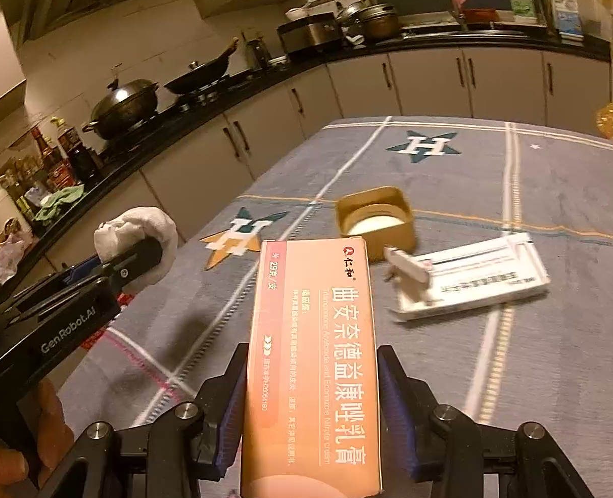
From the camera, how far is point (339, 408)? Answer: 9.1 centimetres.
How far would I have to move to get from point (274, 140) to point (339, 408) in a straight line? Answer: 130.5 centimetres.
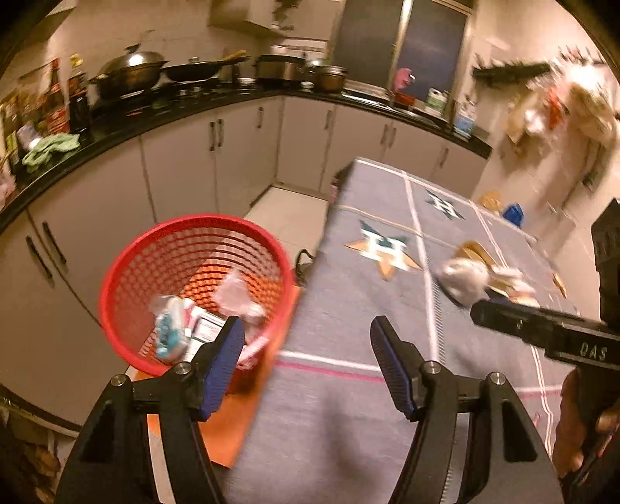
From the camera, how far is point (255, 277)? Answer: 29.9 centimetres.
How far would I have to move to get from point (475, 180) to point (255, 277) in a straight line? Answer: 165.9 centimetres.
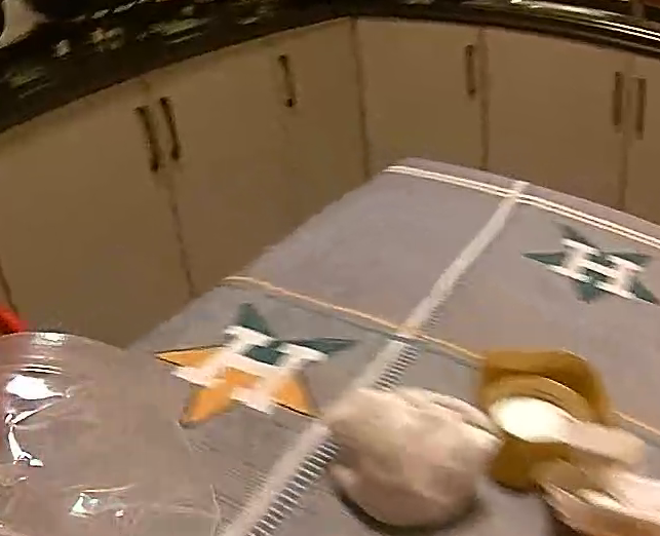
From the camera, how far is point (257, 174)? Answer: 141.6 centimetres.
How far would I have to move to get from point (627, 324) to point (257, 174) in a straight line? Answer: 111.8 centimetres.
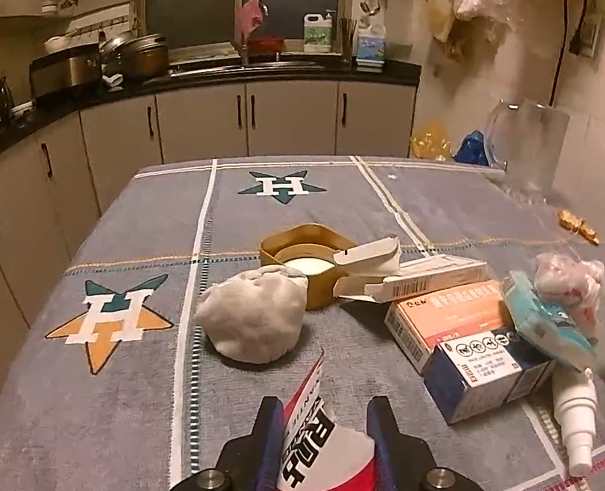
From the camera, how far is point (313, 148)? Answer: 154.4 centimetres.
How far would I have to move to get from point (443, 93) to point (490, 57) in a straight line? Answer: 32.4 centimetres.
